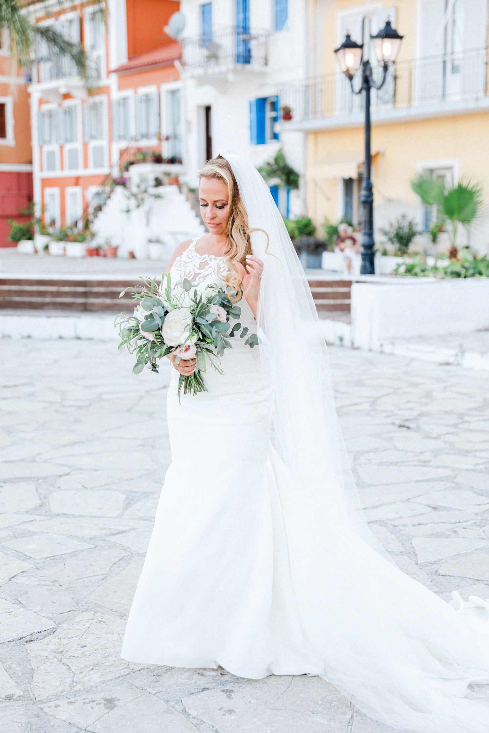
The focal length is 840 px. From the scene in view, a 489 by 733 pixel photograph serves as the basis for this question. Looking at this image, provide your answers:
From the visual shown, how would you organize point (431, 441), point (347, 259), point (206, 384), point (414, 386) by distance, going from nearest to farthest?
1. point (206, 384)
2. point (431, 441)
3. point (414, 386)
4. point (347, 259)

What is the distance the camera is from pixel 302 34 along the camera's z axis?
71.2 feet

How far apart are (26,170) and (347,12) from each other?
55.5 ft

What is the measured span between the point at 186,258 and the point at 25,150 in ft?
107

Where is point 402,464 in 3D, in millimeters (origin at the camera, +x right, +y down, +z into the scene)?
(1042, 647, 5530)

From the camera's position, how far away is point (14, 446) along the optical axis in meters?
6.11

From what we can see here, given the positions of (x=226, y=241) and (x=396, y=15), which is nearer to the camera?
(x=226, y=241)

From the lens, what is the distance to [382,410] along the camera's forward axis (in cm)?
712

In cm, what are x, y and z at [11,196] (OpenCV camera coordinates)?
(-911, -664, 3269)

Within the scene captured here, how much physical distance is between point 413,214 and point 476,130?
2.46 m

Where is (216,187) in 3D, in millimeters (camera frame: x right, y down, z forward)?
(-103, -647, 3019)

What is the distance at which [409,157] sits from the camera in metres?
19.9

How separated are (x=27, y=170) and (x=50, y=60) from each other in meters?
4.97

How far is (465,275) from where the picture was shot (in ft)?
40.6

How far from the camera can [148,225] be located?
25.3 metres

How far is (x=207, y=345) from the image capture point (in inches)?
116

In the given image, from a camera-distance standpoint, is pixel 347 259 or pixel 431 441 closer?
pixel 431 441

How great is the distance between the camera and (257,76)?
75.9ft

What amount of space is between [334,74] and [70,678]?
66.7 feet

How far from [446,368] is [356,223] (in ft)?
42.0

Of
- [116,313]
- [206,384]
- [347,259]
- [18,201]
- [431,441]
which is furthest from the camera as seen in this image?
[18,201]

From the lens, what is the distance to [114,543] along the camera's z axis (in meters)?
4.18

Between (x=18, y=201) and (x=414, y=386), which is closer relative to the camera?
(x=414, y=386)
